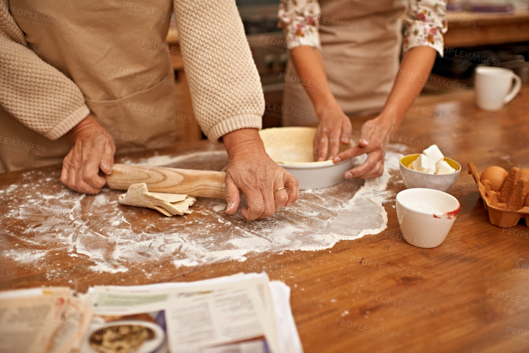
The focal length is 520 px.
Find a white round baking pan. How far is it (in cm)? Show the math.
Pixel: (302, 157)
Edge pixels: (260, 131), (343, 180)
Size in the image = √((343 − 260)² + (180 − 131)²) = 96 px
True size ≈ 18.2 cm
Distance from the camera = focal length × true size / size in the image = 520 × 18.2 / 96 = 98.6 cm
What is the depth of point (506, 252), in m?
0.719
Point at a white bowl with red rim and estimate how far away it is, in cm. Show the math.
Pixel: (426, 216)
Edge pixels: (397, 214), (456, 217)
Size in the image = √((456 − 397)² + (217 − 214)²) = 59 px
True size ≈ 8.3 cm
Distance from the camera = focal length × true size / size in the image = 520 × 8.3 / 59 = 73.2 cm
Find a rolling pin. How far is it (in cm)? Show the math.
Pixel: (170, 180)
Edge pixels: (107, 175), (225, 186)
Size in the image = √((225 − 107)² + (186 − 175)²) = 119 px
True size ≈ 19.1 cm
Distance from the camera = focal length × true size / size in the image = 520 × 19.1 / 119 = 83.5 cm
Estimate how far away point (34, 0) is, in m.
0.848
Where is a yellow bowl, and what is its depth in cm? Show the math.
Pixel: (427, 177)
Edge pixels: (400, 172), (457, 179)
Size in the image = √((457 − 400)² + (179 − 172)²) = 57 px
True size ≈ 9.1 cm
Distance from the camera = focal length × true size / size in the image = 520 × 9.1 / 57 = 83.0 cm
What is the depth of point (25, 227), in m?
0.782
